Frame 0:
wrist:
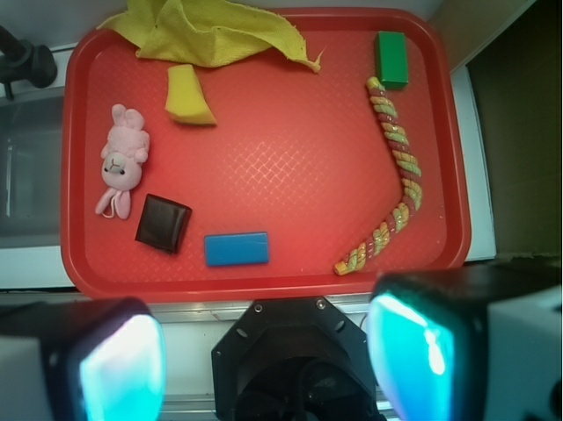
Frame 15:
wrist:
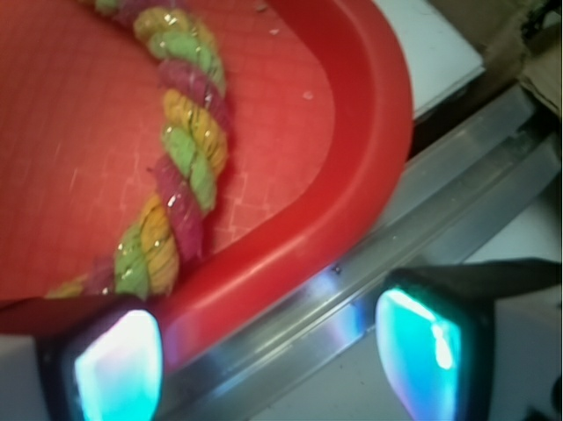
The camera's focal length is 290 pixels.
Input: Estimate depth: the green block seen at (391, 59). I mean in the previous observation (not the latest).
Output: I'd estimate 31.1 cm.
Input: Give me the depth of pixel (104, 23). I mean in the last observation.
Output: That's 12.1 cm.
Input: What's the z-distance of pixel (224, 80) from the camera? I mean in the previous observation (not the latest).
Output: It's 31.9 cm away.
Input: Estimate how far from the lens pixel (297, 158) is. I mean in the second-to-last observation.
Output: 31.4 cm or so.
